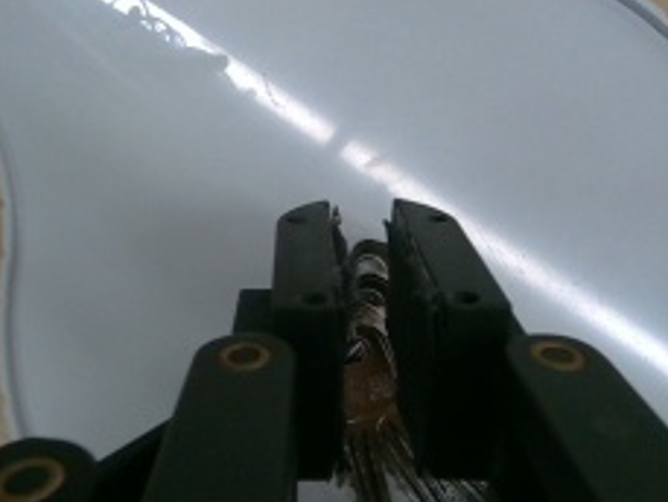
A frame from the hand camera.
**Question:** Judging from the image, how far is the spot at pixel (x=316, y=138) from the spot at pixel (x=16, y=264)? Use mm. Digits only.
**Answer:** 68

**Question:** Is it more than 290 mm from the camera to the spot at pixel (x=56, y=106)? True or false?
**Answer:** false

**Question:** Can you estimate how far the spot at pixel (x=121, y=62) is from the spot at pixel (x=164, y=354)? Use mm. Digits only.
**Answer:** 62

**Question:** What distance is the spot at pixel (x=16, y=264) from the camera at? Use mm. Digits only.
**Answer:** 130

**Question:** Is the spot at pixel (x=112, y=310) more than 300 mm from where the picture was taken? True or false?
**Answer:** false

